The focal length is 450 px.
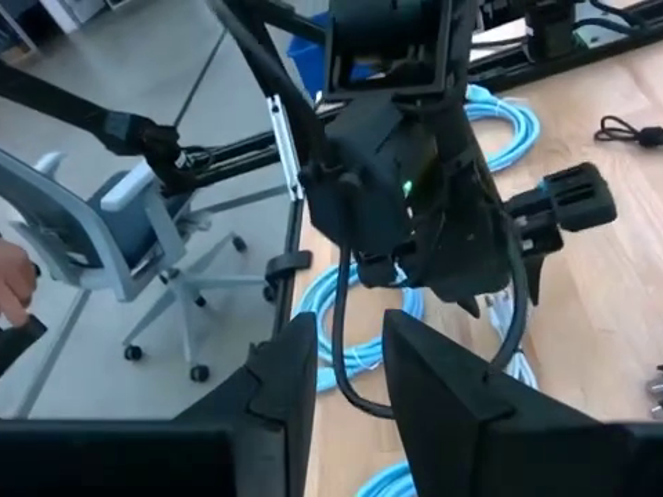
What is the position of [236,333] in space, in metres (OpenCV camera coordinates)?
(-0.347, 0.310, 1.610)

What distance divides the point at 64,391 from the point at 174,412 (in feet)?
2.012

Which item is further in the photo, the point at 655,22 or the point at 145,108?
the point at 145,108

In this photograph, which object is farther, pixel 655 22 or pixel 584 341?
pixel 655 22

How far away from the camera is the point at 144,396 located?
5.100 feet

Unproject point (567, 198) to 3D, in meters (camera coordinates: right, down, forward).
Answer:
(0.154, -0.033, 0.303)

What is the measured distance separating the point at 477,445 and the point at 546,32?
65.1 centimetres

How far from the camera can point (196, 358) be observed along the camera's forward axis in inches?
62.58

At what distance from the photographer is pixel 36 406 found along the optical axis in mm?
1721

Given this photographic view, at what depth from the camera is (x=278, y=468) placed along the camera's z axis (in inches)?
2.12

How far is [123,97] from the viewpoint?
13.153 ft

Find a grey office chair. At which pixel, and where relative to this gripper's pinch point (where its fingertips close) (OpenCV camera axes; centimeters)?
(123, 242), offset (-59.8, -3.7, 113.0)

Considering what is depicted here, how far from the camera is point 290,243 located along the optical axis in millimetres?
577

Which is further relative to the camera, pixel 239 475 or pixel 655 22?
pixel 655 22

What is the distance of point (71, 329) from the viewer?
1.987 m

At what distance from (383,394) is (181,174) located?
53.4 centimetres

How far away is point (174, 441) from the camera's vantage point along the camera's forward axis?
34 mm

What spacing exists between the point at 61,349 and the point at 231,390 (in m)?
2.236
